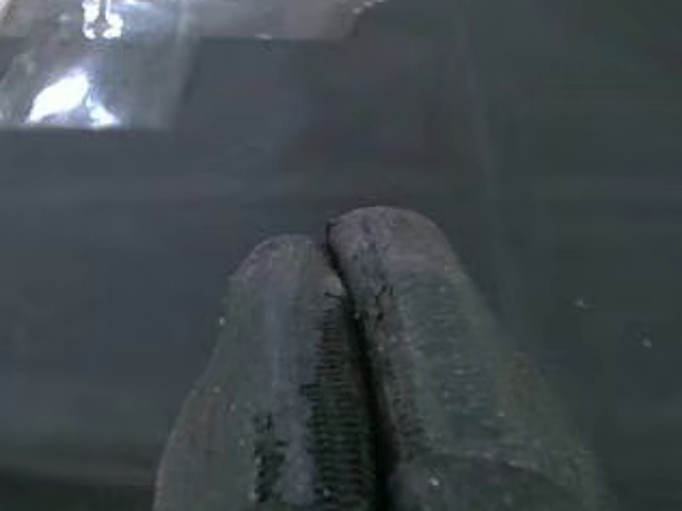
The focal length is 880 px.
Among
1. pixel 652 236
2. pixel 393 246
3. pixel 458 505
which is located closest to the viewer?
pixel 458 505

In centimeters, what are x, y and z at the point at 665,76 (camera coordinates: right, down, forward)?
(9.2, -5.1, 25.2)

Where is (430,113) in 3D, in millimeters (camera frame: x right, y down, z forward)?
(25, -40, 246)

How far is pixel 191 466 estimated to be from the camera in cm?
6.5

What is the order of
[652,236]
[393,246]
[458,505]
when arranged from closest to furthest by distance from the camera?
[458,505]
[393,246]
[652,236]

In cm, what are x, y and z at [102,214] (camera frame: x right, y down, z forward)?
(-6.2, -1.1, 22.4)

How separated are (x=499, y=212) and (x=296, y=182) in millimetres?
52

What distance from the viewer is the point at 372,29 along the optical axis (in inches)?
10.81

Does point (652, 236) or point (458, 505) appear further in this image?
point (652, 236)

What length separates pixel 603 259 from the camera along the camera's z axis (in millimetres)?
208

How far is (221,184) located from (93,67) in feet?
0.24

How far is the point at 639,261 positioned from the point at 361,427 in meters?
0.16

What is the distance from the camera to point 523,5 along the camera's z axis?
278 mm

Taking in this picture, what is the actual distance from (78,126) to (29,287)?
6.1 cm

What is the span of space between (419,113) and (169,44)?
0.09 metres

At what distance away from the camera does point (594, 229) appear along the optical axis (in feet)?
0.70

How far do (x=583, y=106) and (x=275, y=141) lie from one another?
86mm

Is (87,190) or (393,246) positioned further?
(87,190)

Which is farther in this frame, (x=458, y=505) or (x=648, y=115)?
(x=648, y=115)

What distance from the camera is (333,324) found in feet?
0.24

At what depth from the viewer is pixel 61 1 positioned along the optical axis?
298 mm

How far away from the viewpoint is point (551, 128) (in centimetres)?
23.9

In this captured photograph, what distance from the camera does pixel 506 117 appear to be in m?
0.24
